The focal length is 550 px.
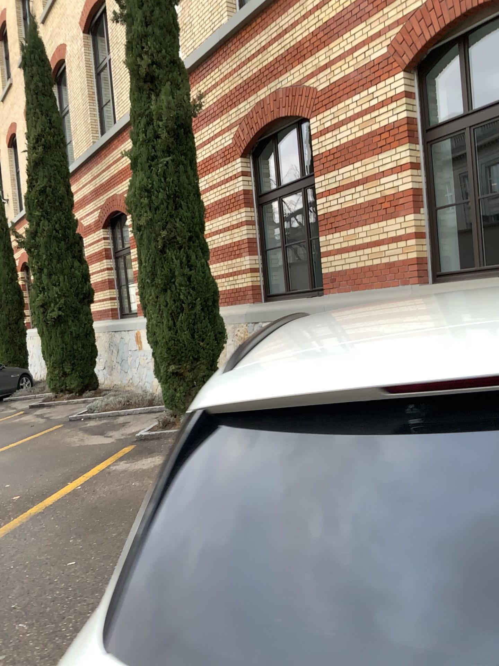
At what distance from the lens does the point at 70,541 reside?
13.3 feet

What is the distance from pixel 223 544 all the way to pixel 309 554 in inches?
5.2

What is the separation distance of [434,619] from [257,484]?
297mm

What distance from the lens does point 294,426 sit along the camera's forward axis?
0.88m

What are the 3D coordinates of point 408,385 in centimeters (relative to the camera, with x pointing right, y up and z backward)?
(22, -8, -77)

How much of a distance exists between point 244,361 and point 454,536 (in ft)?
1.89

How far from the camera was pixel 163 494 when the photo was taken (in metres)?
0.92

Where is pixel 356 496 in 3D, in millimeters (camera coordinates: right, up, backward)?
(145, -230, -745)

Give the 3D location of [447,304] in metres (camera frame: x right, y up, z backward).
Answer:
(0.45, 0.05, -1.27)

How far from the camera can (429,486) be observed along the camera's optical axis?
2.36 ft

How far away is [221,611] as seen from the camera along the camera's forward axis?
722 mm

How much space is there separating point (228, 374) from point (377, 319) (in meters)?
0.37

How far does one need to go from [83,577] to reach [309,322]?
2785mm

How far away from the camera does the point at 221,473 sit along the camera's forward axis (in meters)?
0.88

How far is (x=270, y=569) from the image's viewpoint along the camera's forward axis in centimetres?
73

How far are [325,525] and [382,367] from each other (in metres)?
0.25

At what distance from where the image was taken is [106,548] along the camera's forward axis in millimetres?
3789

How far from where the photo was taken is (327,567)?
70 centimetres
